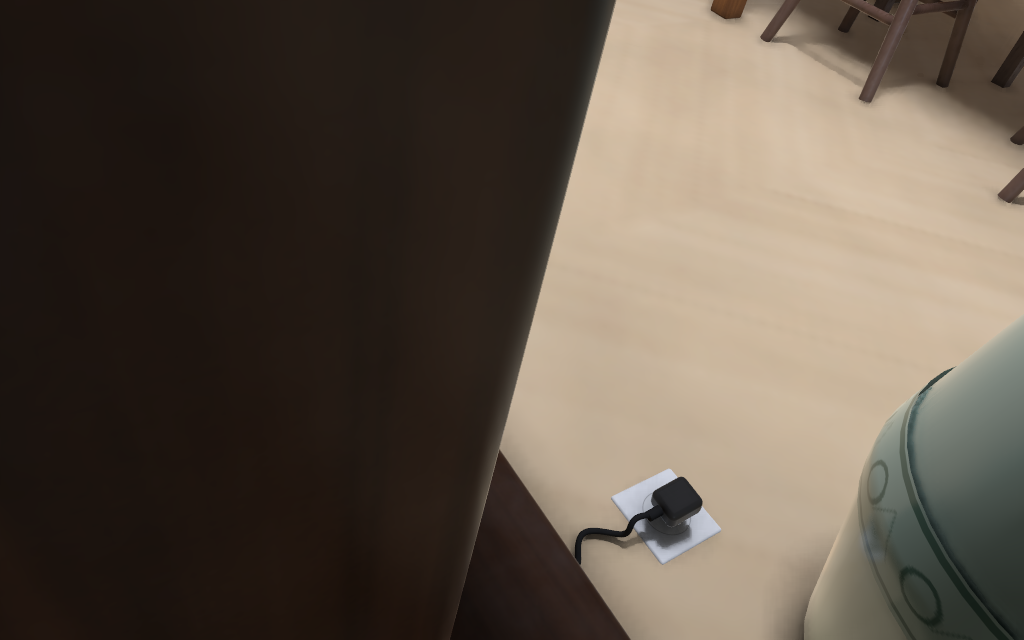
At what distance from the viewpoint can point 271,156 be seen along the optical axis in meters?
0.117

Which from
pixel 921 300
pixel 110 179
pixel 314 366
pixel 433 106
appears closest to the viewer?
pixel 110 179

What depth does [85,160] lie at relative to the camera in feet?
0.333

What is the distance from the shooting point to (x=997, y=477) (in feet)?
1.402

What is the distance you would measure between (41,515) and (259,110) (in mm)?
93

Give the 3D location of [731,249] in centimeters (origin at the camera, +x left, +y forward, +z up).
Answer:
(-33.2, 110.7, 10.7)

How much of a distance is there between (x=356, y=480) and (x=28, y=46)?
13.1 centimetres

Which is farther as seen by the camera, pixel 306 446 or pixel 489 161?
pixel 306 446

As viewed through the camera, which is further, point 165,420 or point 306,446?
point 306,446

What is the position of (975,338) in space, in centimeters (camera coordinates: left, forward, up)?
(-66.5, 104.9, -2.7)

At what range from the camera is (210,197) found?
0.116 metres

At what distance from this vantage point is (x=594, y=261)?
40.49 inches

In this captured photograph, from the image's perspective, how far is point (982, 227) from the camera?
1288 millimetres

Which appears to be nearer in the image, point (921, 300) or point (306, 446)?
point (306, 446)

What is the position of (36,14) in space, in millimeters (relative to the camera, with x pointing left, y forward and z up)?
(57, 87, 36)

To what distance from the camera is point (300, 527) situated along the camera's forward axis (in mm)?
195

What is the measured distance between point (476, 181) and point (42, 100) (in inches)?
2.90

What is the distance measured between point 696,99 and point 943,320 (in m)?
0.653

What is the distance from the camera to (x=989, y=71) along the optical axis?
1891 millimetres

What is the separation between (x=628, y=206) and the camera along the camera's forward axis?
1.145 metres

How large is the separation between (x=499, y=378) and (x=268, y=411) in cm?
6.5

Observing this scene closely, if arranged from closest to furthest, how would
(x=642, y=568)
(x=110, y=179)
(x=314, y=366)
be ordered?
(x=110, y=179), (x=314, y=366), (x=642, y=568)

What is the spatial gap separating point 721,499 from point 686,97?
95.4cm
